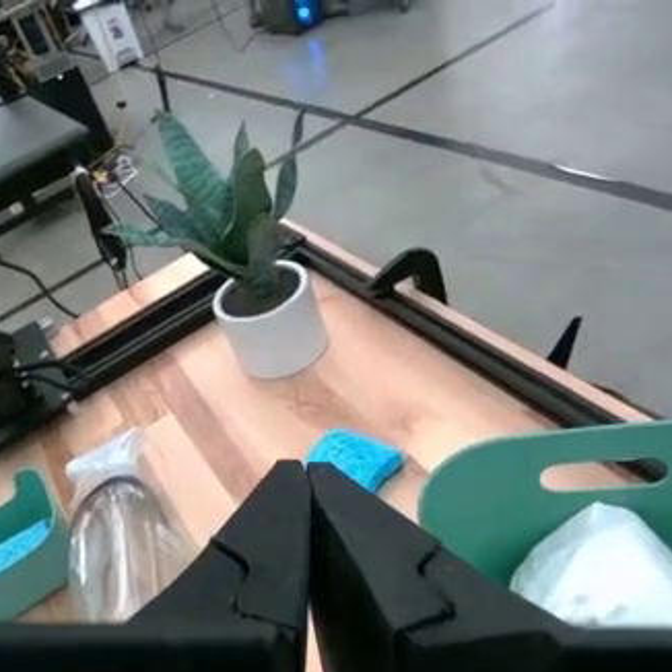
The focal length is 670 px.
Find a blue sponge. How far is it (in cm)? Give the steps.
Position in the image: (370, 460)
Edge pixels: (317, 440), (392, 474)
Span in the image = sqrt((392 - 317)^2 + (474 - 440)^2) = 82 px
Actual span: about 6.7 cm
Depth = focal length * actual span / span in the image = 670 * 6.7 / 82 = 54.7 cm
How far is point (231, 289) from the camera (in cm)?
65.9
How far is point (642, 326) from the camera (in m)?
1.745
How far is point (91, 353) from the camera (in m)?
0.779
